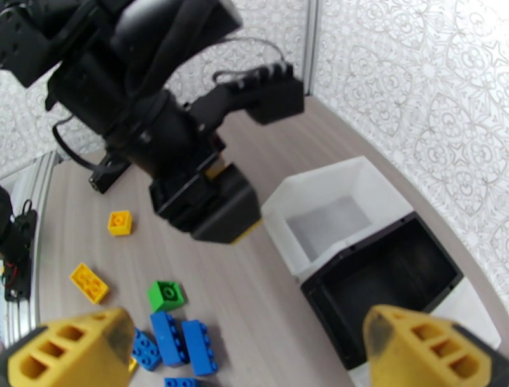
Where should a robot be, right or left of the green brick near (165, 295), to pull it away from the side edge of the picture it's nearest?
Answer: Right.
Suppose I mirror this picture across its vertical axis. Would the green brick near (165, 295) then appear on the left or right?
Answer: Right.
